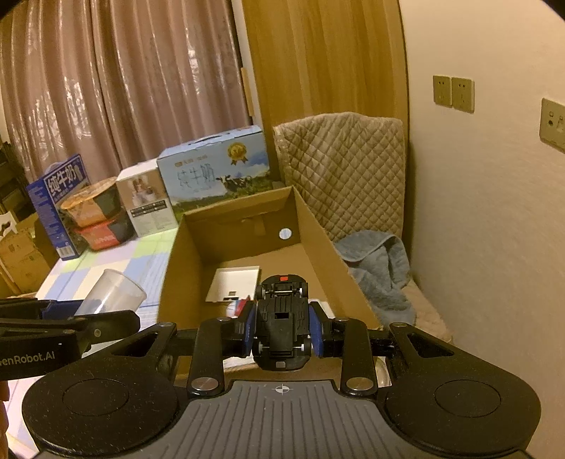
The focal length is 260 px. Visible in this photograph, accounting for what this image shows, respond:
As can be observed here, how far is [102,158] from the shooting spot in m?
1.39

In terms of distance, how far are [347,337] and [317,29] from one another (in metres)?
0.83

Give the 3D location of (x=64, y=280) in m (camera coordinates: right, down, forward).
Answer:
(-0.622, 0.103, 0.569)

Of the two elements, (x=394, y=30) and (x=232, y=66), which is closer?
(x=394, y=30)

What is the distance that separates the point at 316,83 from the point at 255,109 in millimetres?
314

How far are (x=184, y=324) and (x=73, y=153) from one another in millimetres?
1791

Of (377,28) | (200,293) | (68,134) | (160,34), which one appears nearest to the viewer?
(200,293)

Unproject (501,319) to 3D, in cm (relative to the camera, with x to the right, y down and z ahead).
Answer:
(59.6, 20.3, 50.9)

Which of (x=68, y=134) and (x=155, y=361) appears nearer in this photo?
(x=155, y=361)

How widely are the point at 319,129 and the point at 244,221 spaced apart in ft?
1.35

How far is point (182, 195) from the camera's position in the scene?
2.111 ft

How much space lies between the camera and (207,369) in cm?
6.3

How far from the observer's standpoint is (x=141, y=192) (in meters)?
0.62

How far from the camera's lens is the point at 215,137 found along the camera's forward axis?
0.64m

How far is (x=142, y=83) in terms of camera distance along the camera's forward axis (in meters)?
1.23

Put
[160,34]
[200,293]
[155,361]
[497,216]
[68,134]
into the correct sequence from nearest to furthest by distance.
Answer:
[155,361] → [200,293] → [497,216] → [160,34] → [68,134]

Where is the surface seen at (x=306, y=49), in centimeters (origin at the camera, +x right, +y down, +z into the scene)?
(7.2, -56.4, 61.3)

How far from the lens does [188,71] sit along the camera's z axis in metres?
1.22

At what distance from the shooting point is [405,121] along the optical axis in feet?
2.52

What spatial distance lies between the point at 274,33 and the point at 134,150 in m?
1.22

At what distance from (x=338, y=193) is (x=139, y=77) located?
139.9 cm

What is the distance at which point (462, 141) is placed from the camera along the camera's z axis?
556 mm

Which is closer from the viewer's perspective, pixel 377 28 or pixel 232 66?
pixel 377 28
